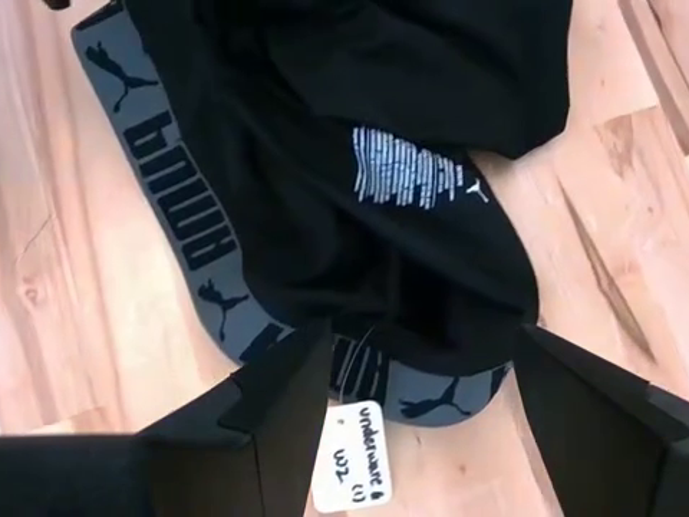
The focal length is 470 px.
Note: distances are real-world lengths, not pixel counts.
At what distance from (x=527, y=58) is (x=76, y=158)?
22.8cm

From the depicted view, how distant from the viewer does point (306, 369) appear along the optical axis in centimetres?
8.0

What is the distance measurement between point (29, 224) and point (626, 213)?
0.297 metres

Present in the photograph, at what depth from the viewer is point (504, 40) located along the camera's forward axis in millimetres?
218

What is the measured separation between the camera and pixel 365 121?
0.205 meters

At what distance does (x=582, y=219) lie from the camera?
0.228 meters

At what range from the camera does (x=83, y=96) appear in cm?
24.4

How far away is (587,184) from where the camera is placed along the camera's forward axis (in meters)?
0.231

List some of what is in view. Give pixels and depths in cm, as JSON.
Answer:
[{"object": "white tag", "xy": [353, 463], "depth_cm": 21.1}]

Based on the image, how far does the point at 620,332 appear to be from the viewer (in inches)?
8.65

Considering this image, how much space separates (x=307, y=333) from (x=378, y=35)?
0.546ft

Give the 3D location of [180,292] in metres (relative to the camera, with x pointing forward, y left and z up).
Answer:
(0.229, 0.078, -0.016)

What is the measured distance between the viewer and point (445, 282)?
19.9cm

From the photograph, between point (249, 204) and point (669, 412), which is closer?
point (669, 412)

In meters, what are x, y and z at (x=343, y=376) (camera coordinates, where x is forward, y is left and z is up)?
(0.211, 0.000, -0.054)

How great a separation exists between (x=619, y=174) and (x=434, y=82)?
11.0 centimetres

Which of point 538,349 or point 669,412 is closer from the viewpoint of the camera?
point 669,412

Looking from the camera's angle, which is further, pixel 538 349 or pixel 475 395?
pixel 475 395
